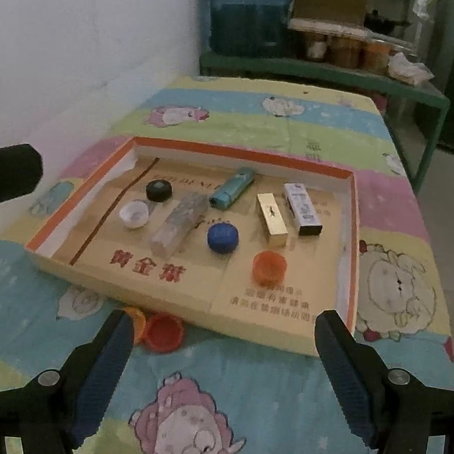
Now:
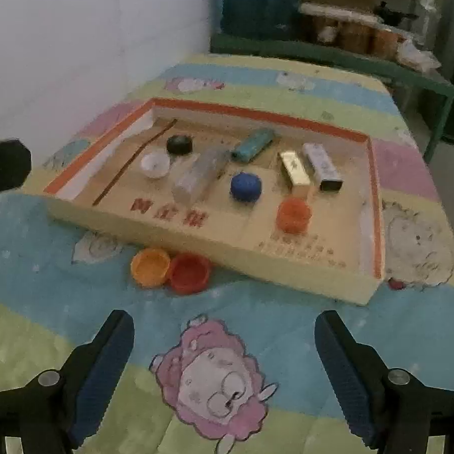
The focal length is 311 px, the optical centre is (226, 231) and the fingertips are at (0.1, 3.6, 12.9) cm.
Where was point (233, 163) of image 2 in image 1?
[211, 209]
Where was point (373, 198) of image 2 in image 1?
[352, 247]
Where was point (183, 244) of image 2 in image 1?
[159, 302]
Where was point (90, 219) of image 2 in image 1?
[71, 275]
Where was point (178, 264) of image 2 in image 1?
[154, 323]
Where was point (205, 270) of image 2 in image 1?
[180, 329]
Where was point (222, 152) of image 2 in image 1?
[201, 199]
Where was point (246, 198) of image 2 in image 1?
[222, 250]
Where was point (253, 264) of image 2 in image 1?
[226, 322]
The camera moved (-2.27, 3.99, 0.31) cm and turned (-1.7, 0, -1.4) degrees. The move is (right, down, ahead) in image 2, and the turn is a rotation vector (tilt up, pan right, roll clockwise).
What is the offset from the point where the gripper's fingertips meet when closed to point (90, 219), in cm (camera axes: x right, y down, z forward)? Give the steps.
Match in image 1: (71, 275)
Lens distortion: too large to triangulate
Depth ≈ 25.2 cm
Right of the camera ≈ -11.9 cm
Down from the camera ≈ -1.0 cm
From the fingertips = (right, down, depth) − fingertips = (-11.9, -1.0, 25.2) − (0.1, 3.6, 12.9) = (-12.0, -4.6, 12.3) cm
Would closing now pinch that exact spot? no
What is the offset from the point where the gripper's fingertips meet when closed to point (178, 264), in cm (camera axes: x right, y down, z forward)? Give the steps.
Match in image 1: (154, 323)
Lens distortion: too large to triangulate
Depth ≈ 23.2 cm
Right of the camera = (x − centre x) × depth ÷ focal length = (178 − 226) × 23.2 ÷ 311 = -3.6 cm
Down from the camera = (y − centre y) × depth ÷ focal length = (264 − 231) × 23.2 ÷ 311 = 2.5 cm
From the fingertips = (right, down, depth) − fingertips = (-3.6, 2.5, 23.2) − (0.1, 3.6, 12.9) = (-3.7, -1.1, 10.3) cm
Would closing now pinch that exact spot? no
